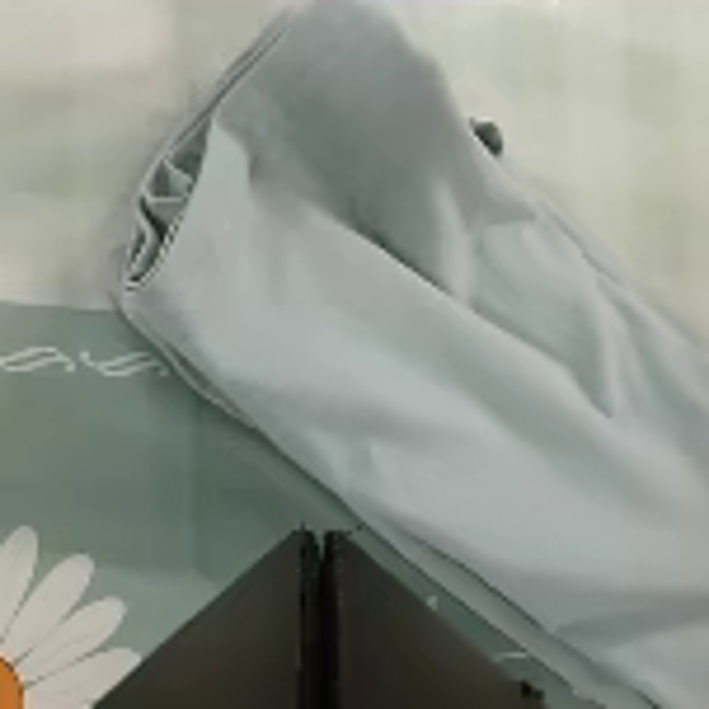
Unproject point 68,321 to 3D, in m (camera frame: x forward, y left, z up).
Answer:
(0.392, 0.100, 0.011)

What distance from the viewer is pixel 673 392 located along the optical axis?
0.545 m

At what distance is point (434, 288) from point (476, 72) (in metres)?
0.108

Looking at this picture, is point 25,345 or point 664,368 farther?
point 664,368

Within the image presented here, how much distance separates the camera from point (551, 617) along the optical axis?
48.1 cm

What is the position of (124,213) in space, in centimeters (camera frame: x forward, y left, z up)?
(41.1, 8.4, 5.1)

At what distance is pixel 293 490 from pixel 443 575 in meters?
0.076

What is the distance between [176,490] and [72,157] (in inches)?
4.92

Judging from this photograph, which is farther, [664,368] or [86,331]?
[664,368]

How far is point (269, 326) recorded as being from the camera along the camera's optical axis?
0.434 metres

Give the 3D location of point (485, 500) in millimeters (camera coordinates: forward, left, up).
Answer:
(474, -55, -61)

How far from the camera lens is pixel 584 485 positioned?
504 mm

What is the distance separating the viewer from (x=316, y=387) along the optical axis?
44.0cm

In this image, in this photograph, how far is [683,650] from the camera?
0.516 m

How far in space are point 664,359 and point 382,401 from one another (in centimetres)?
16.5

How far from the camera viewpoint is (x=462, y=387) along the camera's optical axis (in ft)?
1.568

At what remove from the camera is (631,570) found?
0.510 m

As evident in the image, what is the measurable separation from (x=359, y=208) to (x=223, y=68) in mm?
78

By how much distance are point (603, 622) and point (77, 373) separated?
257 millimetres

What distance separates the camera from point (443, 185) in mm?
491
